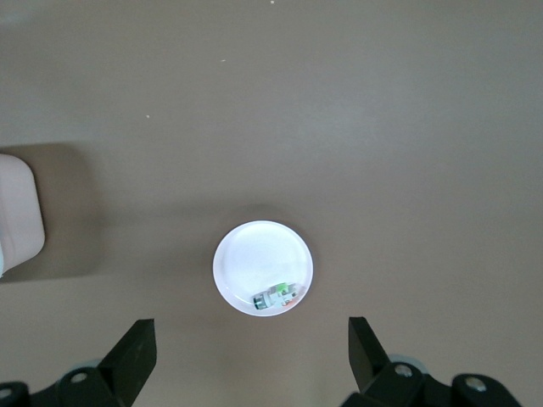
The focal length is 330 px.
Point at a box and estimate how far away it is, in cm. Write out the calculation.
Pixel: (16, 212)
Endpoints: (22, 160), (22, 263)
Size in the image = 263 - 160 = 103 px
True size: about 18.2 cm
Depth = focal length * true size / size in the image = 330 * 18.2 / 103 = 58.3 cm
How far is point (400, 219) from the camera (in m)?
0.607
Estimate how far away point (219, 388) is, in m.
0.667
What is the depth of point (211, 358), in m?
0.657
